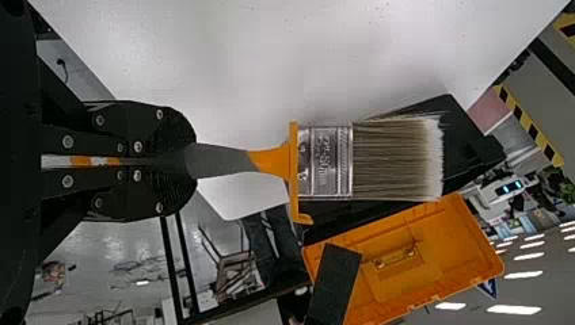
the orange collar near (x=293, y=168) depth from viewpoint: 18.2 cm
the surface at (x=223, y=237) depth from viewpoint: 395.7 cm
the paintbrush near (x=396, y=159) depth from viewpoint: 18.6 cm
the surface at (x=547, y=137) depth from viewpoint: 213.0 cm
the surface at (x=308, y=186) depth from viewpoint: 18.5 cm
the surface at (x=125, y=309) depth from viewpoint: 641.6 cm
